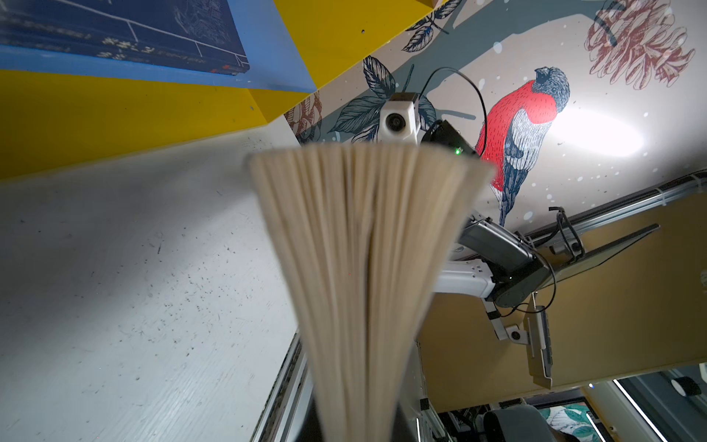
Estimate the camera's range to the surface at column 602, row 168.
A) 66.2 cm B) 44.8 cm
A) 66.2 cm
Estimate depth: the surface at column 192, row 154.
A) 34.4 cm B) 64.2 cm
A) 34.4 cm
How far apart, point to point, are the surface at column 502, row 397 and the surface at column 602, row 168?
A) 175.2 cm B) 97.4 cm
B) 97.4 cm
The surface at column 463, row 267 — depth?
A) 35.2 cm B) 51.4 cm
B) 51.4 cm
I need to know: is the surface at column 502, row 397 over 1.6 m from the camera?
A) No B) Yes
A) No
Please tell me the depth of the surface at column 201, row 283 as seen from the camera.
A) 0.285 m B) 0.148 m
A) 0.285 m
